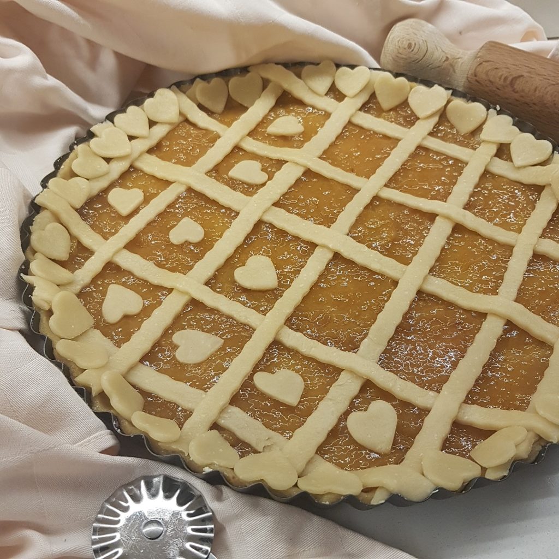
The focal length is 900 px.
The span of the rolling pin handle @ (425, 53) from edge to edge is 0.034 m.
The distance from the camera to the heart-shaped dough cutout @ (268, 469) is 0.428 m.
Along its longest axis, the heart-shaped dough cutout @ (268, 469) measures 0.029 m.
Along its longest axis, the crossed dough strip @ (227, 414) measures 0.181 m.
The z-distance from the camera to the crossed dough strip @ (227, 414) is 0.456 m.
